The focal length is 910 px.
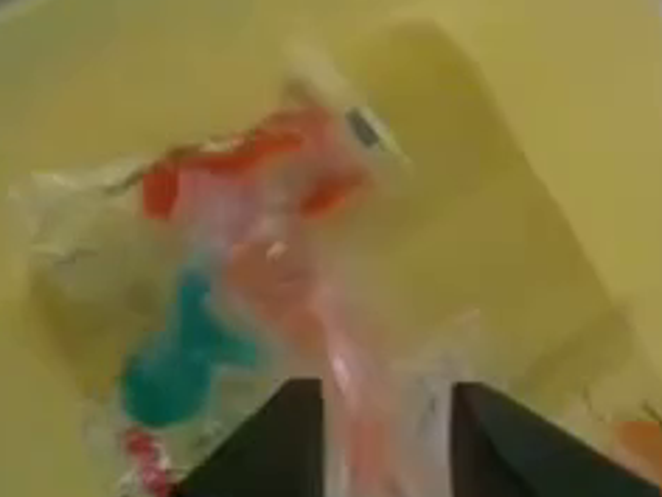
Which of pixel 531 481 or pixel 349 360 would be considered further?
pixel 349 360

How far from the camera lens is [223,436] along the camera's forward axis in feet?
0.557

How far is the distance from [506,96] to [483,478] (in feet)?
0.408

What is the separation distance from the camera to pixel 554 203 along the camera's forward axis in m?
0.194

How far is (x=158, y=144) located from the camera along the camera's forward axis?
0.604 ft

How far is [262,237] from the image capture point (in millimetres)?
180

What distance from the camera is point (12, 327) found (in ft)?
0.575

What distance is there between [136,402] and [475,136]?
0.090 m

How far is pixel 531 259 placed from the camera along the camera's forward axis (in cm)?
19.3

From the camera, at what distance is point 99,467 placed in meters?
0.170

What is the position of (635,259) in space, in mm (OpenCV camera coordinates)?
(63, 2, 190)

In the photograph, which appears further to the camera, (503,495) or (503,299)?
(503,299)

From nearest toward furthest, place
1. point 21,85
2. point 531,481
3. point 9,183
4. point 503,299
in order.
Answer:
point 531,481
point 21,85
point 9,183
point 503,299

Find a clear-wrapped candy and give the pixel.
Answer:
(343, 355)

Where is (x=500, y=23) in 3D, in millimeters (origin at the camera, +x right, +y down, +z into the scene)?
(35, -46, 187)

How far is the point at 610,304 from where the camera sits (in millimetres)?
192

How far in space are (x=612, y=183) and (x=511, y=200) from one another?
22mm
